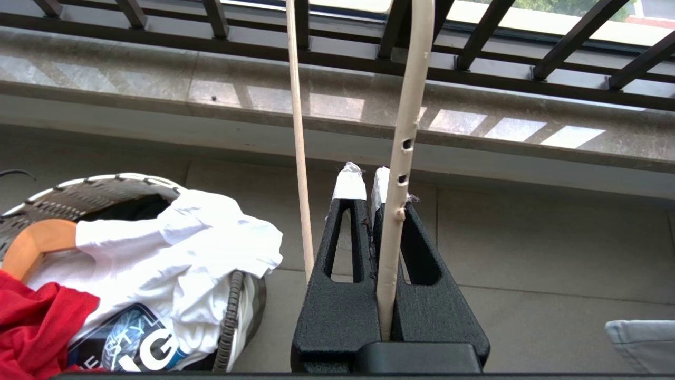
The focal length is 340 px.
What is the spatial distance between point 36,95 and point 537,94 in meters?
0.832

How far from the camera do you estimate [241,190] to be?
78.6 cm

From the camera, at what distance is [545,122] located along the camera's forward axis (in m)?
0.574

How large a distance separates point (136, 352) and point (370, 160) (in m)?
0.509

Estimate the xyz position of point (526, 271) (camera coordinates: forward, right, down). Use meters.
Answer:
(0.768, 0.419, 0.181)

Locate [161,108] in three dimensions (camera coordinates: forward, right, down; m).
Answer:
(0.565, -0.292, -0.134)

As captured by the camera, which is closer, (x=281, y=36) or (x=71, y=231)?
(x=71, y=231)

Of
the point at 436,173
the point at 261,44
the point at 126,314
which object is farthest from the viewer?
the point at 436,173

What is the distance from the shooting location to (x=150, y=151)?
2.541ft

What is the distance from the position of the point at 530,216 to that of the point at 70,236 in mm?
864

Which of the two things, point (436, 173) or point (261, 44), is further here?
point (436, 173)

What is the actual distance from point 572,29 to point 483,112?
0.161 meters

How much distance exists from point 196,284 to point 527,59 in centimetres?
56.5

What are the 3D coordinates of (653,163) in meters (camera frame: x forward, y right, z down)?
(0.573, 0.526, -0.044)

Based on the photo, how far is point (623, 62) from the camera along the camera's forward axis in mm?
532

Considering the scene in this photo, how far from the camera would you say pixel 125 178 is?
44.1 centimetres

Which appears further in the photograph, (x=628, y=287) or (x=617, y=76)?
(x=628, y=287)

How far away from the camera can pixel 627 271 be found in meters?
0.774

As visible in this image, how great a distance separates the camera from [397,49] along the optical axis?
525 mm

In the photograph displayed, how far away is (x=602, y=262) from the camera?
30.69 inches

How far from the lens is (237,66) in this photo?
0.563m

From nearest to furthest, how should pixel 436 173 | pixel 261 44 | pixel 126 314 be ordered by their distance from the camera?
1. pixel 126 314
2. pixel 261 44
3. pixel 436 173

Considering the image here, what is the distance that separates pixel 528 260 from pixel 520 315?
121 mm
